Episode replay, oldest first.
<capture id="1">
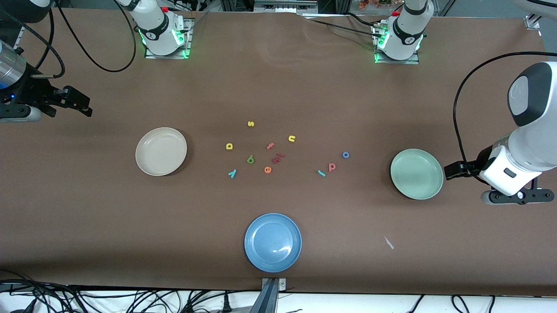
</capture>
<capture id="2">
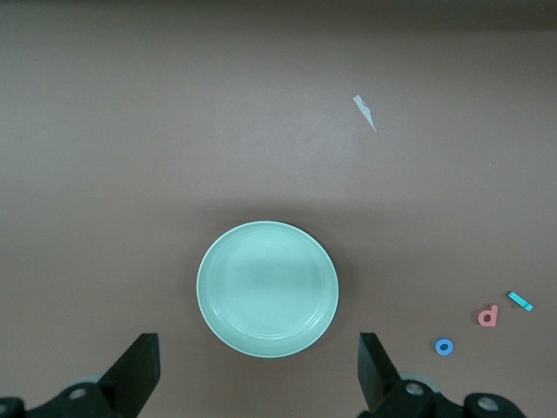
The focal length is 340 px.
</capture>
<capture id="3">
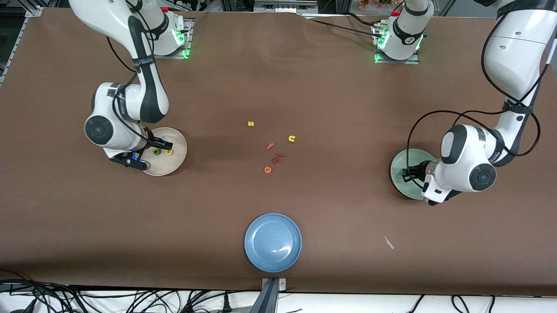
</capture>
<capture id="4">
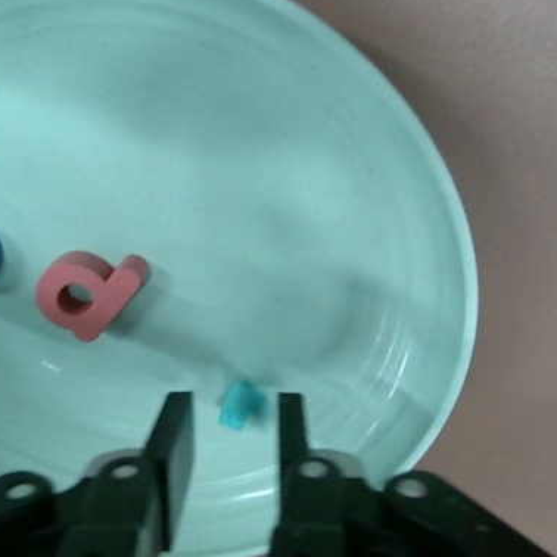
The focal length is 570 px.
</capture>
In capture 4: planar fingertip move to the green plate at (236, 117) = right: 2 millimetres; up: 88 millimetres
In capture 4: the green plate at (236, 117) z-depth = 155 millimetres
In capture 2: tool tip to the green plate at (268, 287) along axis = 320 millimetres
